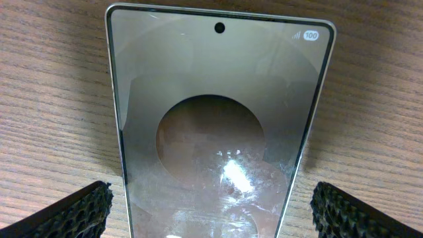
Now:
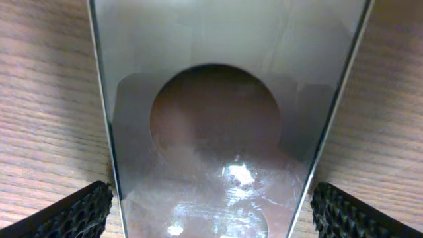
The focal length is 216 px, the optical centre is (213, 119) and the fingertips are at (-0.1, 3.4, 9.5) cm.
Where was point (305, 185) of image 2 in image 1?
[288, 193]
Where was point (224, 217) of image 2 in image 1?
[219, 221]
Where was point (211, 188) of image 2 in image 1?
[208, 196]
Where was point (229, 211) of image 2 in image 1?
[223, 216]
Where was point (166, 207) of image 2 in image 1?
[168, 213]
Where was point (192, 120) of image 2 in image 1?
[192, 138]
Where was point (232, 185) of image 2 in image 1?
[225, 193]
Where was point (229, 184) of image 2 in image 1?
[223, 192]
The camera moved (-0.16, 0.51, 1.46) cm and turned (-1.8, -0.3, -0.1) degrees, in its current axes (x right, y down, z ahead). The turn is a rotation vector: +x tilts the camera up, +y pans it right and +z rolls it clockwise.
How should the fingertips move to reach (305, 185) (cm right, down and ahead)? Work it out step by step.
Match in image 1: (288, 193)
Lens distortion: small
Without the rotation = (288, 193) rotated by (1.8, 0.3, 0.1) degrees = (288, 186)
Disparity in x = 288 − 305 = -17 px
Pixels from centre = 288 − 213 = 75 px
Depth = (focal length × move right − pixels from centre × move ahead) ÷ disparity = (216 × (-0.16) − 75 × 1.46) ÷ (-17) = (-34.56 − 109.5) ÷ (-17) = -144.06 ÷ (-17) = 8.5 cm
Right of the camera = (x − centre x) × depth ÷ focal length = (305 − 213) × 8.5 ÷ 216 = 3.6 cm
Down from the camera = (y − centre y) × depth ÷ focal length = (185 − 119) × 8.5 ÷ 216 = 2.6 cm
Offset = (right, down, depth) − fingertips = (3.6, 2.6, 8.5) − (-0.1, 3.4, 9.5) = (3.7, -0.8, -1.0) cm
Between the fingers? maybe
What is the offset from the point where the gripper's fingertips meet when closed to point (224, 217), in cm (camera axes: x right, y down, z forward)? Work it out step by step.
Match in image 1: (219, 221)
Lens distortion: small
Without the rotation = (219, 221) rotated by (1.8, 0.3, 0.1) degrees = (220, 213)
Disparity in x = 220 − 224 = -4 px, too small to triangulate
Estimated depth ≈ 9.6 cm
Right of the camera = (x − centre x) × depth ÷ focal length = (224 − 213) × 9.6 ÷ 216 = 0.5 cm
Down from the camera = (y − centre y) × depth ÷ focal length = (217 − 119) × 9.6 ÷ 216 = 4.4 cm
Offset = (right, down, depth) − fingertips = (0.5, 4.4, 9.6) − (-0.1, 3.4, 9.5) = (0.6, 1.0, 0.1) cm
Between the fingers? yes
